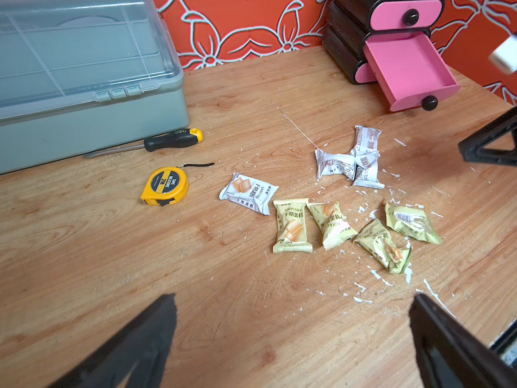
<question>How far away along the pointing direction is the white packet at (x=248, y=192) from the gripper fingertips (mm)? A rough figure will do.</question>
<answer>251 mm</answer>
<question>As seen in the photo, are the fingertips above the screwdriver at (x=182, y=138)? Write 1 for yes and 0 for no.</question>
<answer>0</answer>
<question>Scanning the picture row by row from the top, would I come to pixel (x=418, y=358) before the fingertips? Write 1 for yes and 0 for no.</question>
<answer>0</answer>
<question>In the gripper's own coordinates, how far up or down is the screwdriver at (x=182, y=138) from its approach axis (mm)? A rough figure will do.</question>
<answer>down 51 mm</answer>
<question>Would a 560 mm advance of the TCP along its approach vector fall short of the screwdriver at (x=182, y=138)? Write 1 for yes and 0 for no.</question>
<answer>0</answer>
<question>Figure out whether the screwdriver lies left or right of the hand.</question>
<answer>left</answer>
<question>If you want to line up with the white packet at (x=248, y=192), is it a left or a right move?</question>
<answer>left</answer>
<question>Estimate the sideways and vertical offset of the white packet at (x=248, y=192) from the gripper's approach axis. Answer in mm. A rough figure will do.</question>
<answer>left 64 mm / down 104 mm</answer>
